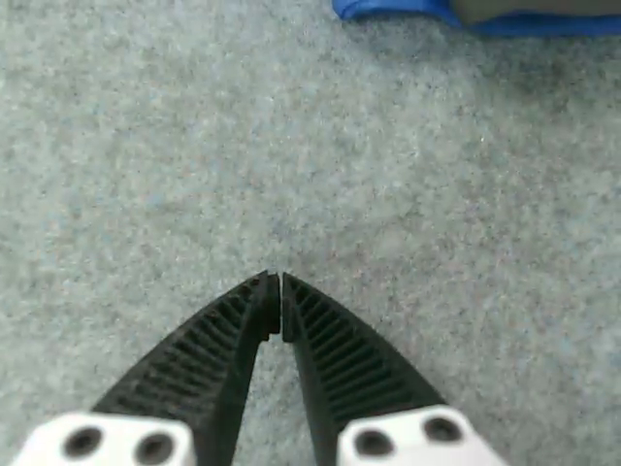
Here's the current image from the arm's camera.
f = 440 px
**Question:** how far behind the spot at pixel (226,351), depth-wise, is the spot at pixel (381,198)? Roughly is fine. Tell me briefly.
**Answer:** 4 cm.

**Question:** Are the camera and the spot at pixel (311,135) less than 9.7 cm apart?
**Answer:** Nope

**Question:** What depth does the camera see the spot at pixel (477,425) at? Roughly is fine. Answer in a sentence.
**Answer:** The camera is 14 cm from the spot at pixel (477,425).

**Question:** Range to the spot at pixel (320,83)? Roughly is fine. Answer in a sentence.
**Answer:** It's 14 cm away.

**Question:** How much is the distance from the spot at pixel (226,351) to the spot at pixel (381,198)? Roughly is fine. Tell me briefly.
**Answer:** Around 7 cm.

